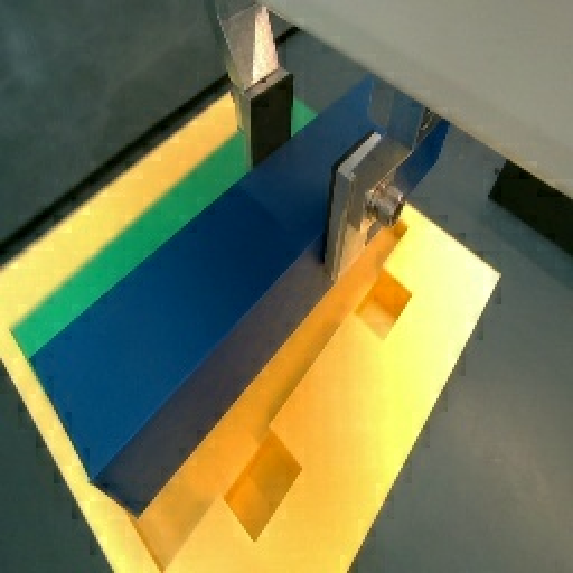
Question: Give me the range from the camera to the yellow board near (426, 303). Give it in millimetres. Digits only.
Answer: 207

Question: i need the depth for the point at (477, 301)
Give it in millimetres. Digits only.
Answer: 209

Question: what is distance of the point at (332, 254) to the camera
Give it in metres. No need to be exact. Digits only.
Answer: 0.12

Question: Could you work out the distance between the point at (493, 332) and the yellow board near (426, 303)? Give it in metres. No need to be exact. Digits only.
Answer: 0.09

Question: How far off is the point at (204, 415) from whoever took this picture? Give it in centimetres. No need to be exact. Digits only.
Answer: 12

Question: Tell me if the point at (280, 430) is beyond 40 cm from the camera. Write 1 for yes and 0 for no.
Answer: 0

